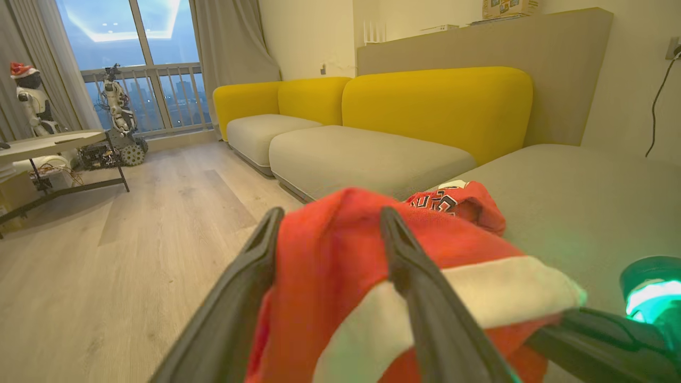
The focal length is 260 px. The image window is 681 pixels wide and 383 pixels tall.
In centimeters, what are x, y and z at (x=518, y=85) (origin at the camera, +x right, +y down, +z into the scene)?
(75.9, -40.8, 106.2)

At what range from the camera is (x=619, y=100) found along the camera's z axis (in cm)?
102.2

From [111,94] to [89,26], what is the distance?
989 mm

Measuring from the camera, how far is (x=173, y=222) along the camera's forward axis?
1424 millimetres

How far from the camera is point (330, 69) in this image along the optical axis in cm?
245.9

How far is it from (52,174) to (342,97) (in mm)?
2346

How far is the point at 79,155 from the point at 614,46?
403.1 cm

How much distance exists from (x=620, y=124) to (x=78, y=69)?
433.8 cm

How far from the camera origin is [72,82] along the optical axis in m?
2.534

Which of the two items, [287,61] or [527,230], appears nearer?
[527,230]

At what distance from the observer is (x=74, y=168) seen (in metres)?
2.470

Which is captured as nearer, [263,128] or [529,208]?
[529,208]

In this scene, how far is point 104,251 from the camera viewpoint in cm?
118.9

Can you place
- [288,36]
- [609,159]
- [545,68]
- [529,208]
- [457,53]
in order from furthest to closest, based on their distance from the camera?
[288,36] → [457,53] → [545,68] → [609,159] → [529,208]

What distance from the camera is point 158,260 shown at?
43.54 inches

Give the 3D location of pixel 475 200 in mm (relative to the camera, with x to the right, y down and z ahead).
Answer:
(248, 32, 462)

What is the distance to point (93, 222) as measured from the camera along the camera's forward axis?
1.479 meters

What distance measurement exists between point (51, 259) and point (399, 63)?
2194 mm

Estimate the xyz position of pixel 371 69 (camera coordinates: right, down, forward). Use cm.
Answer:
(26.0, -87.2, 198.0)

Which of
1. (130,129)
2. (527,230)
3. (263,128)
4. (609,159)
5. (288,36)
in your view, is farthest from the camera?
(288,36)

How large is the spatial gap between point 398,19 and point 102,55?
3234 mm

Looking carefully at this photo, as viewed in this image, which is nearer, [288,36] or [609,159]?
[609,159]

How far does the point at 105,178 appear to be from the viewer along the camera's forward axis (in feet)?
7.271
